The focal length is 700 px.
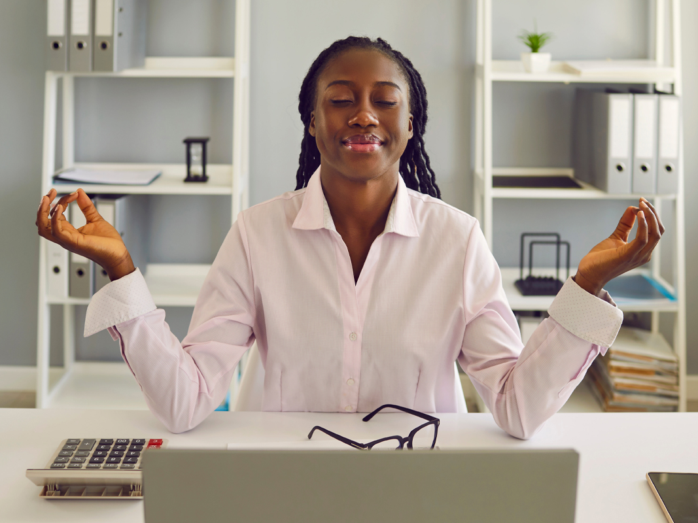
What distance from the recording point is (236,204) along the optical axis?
240 cm

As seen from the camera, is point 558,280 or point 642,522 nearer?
point 642,522

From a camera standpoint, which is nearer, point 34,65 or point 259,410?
point 259,410

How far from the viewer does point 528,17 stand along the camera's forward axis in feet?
8.54

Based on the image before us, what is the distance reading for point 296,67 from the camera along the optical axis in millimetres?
2639

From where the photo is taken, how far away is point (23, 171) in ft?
8.79

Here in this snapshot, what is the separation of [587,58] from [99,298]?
2.21 metres

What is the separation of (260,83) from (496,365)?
1.82 metres

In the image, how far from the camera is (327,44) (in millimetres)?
2634

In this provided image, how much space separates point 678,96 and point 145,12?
1874 millimetres

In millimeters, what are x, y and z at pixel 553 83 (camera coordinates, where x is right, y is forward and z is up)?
(772, 2661, 675)

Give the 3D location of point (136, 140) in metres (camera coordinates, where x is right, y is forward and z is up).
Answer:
(-0.82, 2.67, 0.46)

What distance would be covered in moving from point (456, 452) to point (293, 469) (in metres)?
0.14

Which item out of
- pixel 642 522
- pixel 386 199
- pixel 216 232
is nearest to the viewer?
pixel 642 522

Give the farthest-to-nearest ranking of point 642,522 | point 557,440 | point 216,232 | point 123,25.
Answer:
point 216,232 > point 123,25 > point 557,440 > point 642,522

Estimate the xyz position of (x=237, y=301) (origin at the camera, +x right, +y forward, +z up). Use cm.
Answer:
(-20, 122, -7)

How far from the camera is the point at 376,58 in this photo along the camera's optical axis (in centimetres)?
121

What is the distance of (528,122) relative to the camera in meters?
2.69

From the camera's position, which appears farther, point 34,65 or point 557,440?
point 34,65

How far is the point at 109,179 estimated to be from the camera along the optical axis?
2419 mm

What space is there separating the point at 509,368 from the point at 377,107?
0.48 m

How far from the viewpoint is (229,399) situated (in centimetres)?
252

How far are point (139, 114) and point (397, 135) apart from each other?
175 centimetres
